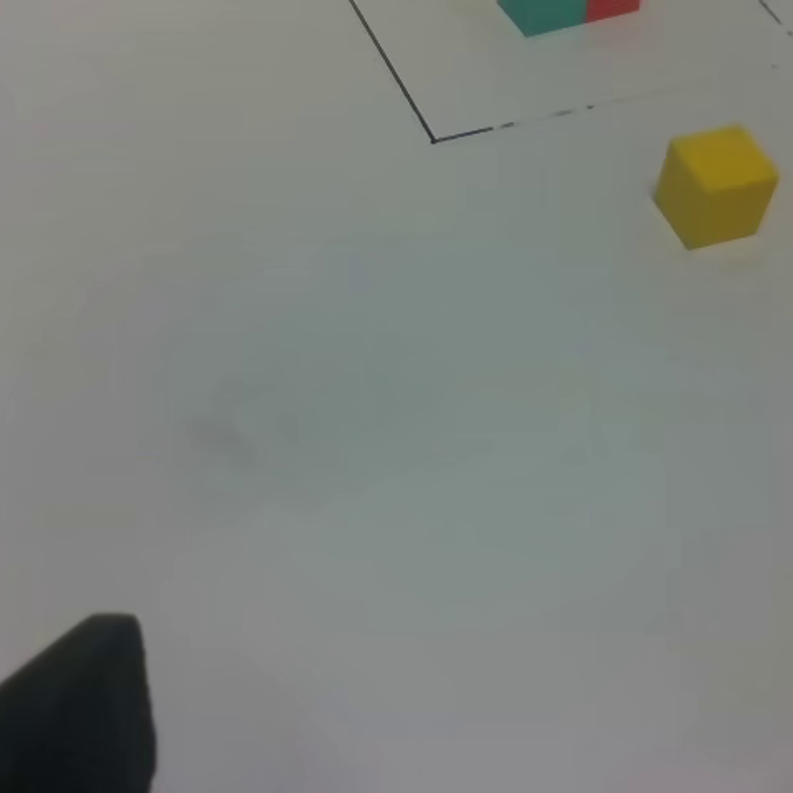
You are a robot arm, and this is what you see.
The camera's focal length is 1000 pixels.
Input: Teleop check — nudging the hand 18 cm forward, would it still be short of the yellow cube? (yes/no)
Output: yes
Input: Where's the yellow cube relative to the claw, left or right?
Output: right
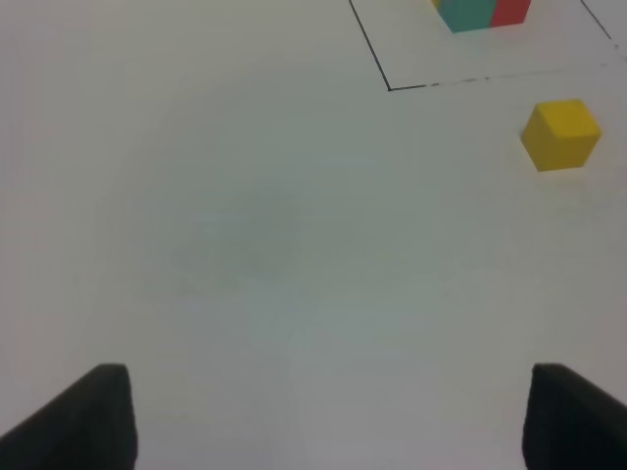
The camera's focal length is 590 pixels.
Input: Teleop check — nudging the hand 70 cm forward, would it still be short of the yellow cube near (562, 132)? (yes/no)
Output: no
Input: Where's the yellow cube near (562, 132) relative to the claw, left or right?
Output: right
